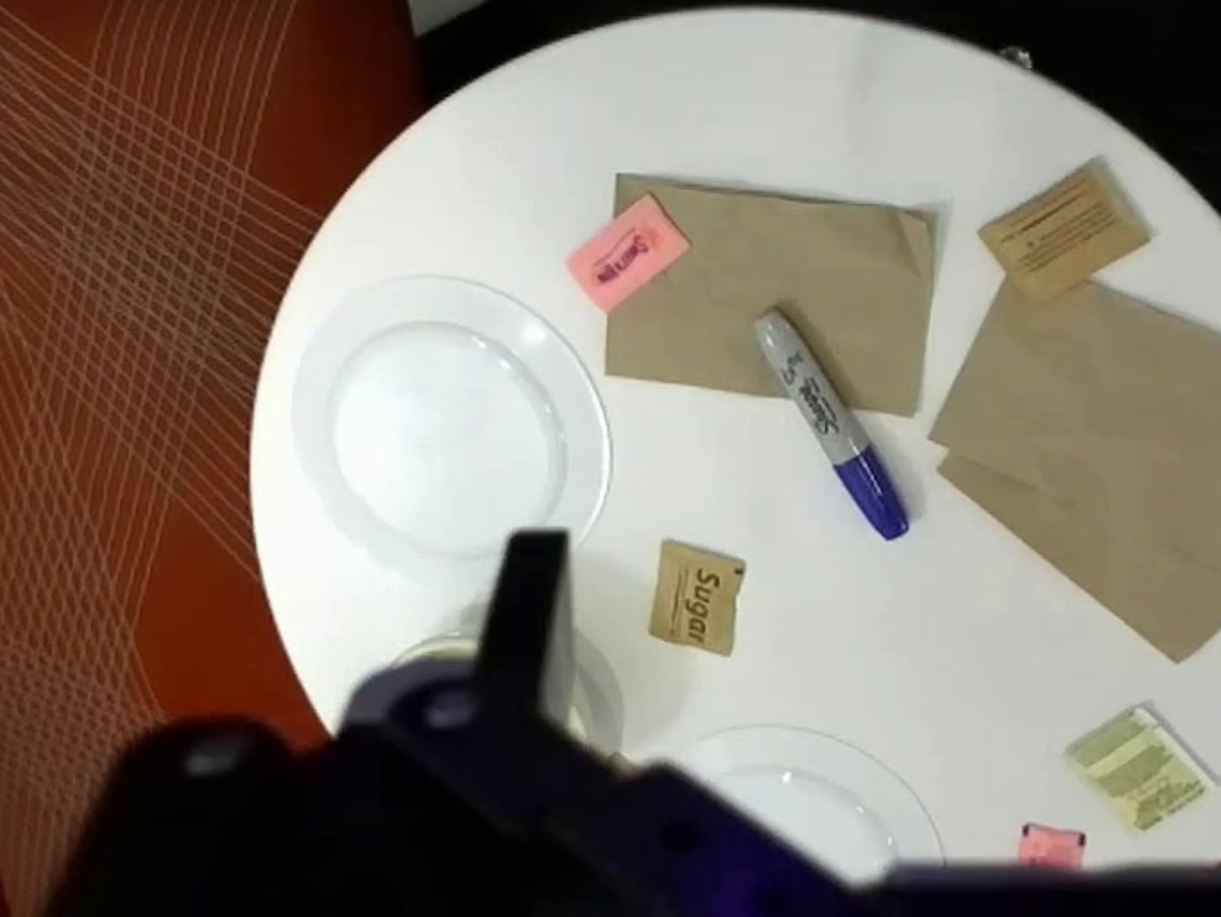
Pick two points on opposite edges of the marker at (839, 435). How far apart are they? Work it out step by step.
Real size ≈ 14.0 cm
Endpoints: (763, 313), (902, 535)
Apparent size = √((902 − 763)² + (535 − 313)²) = 262 px
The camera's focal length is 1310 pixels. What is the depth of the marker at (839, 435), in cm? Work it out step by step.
Distance = focal length × real size ÷ apparent size = 1310 × 14.0 ÷ 262 = 70.0 cm
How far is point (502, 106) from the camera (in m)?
0.655
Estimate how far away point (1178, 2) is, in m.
1.300
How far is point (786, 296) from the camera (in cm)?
66.4
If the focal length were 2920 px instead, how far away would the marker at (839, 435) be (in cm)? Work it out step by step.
Distance = focal length × real size ÷ apparent size = 2920 × 14.0 ÷ 262 = 156.0 cm
